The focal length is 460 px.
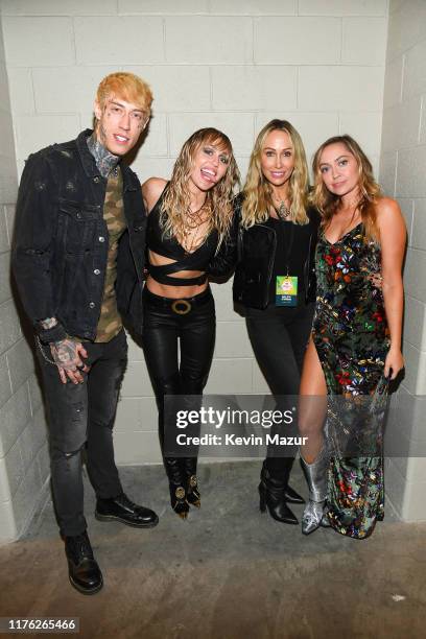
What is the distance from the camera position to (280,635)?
1.87 metres

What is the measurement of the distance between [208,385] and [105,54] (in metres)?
2.05

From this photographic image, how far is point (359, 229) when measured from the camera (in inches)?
82.7

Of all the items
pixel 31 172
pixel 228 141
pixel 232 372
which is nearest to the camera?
pixel 31 172

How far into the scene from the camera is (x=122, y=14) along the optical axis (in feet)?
8.23

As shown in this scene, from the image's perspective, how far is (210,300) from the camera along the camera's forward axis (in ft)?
8.53

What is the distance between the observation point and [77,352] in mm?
1962

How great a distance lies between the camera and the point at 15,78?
8.38 ft

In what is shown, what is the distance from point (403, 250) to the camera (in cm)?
209

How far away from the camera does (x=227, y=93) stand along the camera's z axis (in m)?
2.65

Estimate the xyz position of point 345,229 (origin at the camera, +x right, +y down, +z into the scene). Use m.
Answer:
(0.62, -0.42, 2.16)

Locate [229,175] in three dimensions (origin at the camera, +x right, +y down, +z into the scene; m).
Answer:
(0.09, -0.76, 2.45)

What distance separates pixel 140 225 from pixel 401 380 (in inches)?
64.5

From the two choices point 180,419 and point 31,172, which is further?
point 180,419

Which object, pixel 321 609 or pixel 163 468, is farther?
pixel 163 468

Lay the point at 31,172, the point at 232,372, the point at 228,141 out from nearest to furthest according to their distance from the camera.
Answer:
the point at 31,172 < the point at 228,141 < the point at 232,372

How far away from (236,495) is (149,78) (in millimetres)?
2492

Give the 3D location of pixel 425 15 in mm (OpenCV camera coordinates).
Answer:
(1019, -1460, 2211)

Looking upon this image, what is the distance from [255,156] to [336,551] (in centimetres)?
206

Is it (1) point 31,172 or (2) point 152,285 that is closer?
(1) point 31,172

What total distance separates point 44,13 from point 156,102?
0.73m

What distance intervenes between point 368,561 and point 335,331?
1.13m

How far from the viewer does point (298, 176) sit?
236 cm
